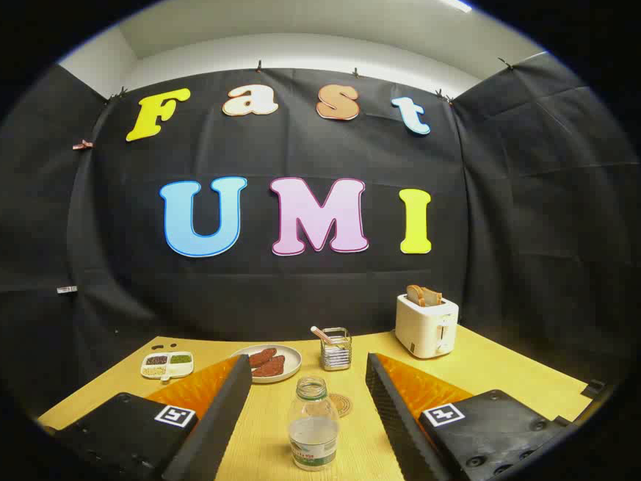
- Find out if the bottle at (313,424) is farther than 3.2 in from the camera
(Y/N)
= Y.
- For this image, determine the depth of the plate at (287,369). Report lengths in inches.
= 20.3
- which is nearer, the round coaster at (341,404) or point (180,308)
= round coaster at (341,404)
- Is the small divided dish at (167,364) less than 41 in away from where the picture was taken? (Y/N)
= Y.
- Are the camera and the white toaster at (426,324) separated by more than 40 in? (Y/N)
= N.
